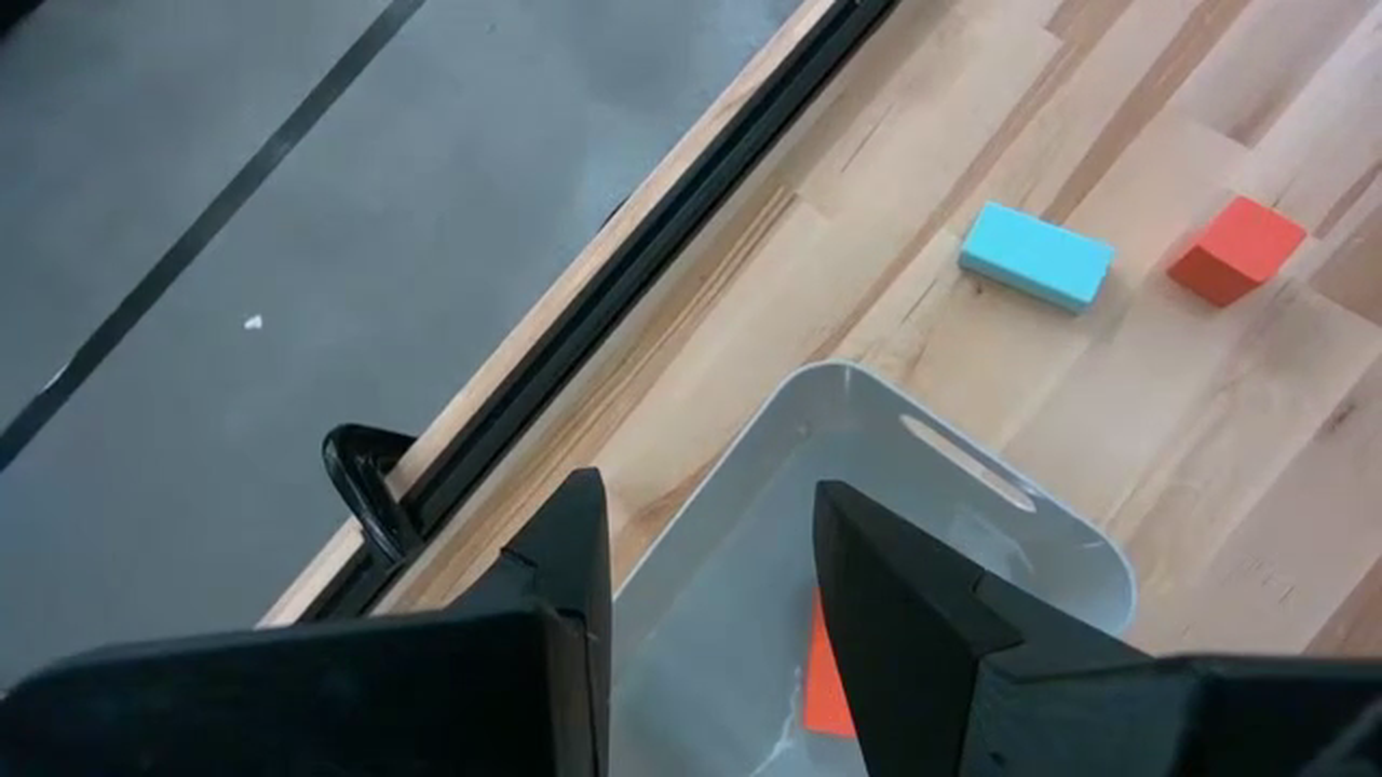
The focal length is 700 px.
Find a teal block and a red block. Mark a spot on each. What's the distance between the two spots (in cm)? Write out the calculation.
Teal block: at (1039, 257), depth ≈ 31.6 cm
Red block: at (1249, 238), depth ≈ 28.6 cm
Difference in the image plane ≈ 7.3 cm
Depth difference = 31.6 - 28.6 = 3.0 cm
Total distance = √(difference in the image plane² + depth difference²) = √(7.3² + 3.0²) = 7.9 cm
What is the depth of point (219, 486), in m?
1.467
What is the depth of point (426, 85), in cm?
154.6
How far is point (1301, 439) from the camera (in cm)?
29.2
